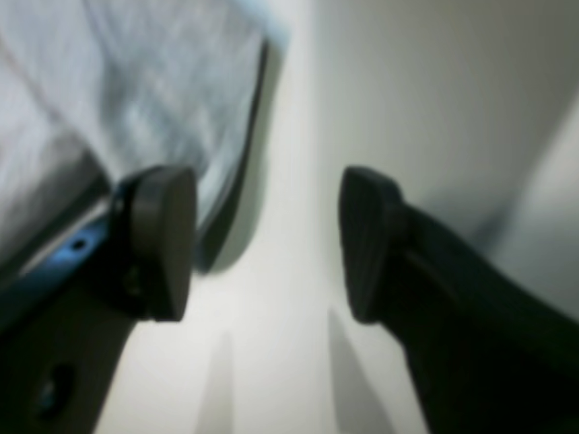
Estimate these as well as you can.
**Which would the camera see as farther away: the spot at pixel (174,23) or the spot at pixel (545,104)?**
The spot at pixel (174,23)

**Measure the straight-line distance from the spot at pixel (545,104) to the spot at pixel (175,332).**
~8 inches

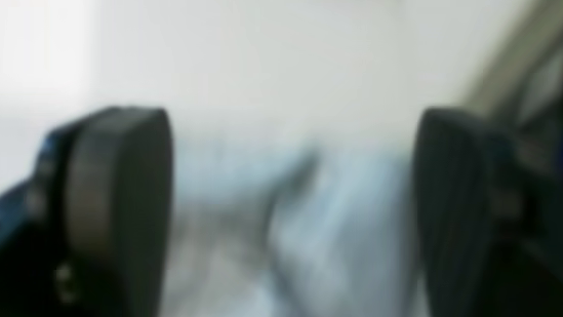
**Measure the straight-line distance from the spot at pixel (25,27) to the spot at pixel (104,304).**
~11 inches

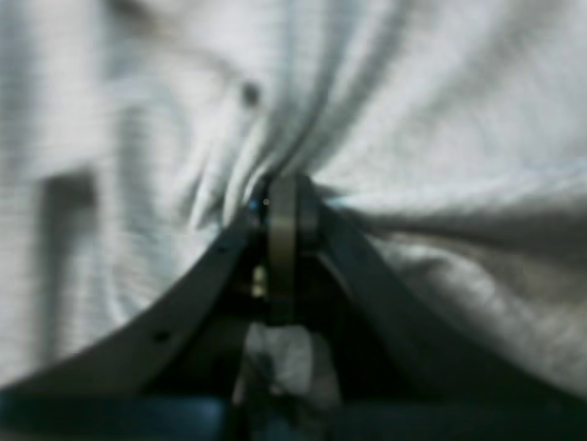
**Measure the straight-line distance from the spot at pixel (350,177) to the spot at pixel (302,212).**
~1 inch

